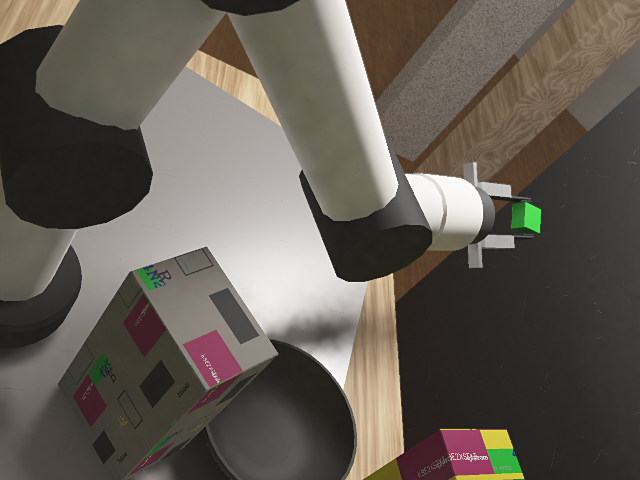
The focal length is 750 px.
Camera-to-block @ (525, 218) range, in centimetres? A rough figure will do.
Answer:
85 centimetres
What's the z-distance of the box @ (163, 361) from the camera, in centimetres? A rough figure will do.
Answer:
49 centimetres
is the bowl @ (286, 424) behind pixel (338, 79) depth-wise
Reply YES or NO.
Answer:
YES
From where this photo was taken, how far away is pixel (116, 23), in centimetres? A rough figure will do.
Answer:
41 centimetres
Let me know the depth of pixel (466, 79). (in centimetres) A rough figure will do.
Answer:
254 centimetres
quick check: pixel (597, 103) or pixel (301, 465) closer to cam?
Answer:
pixel (301, 465)
